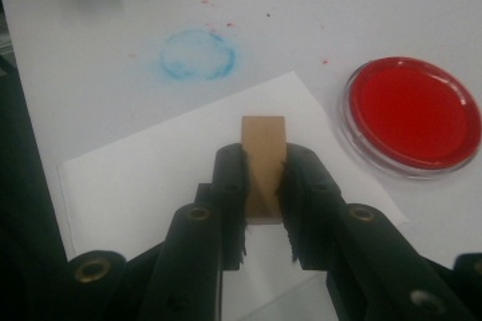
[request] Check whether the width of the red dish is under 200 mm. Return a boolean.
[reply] true
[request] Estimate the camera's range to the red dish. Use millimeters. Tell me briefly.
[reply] 166 mm from the camera.
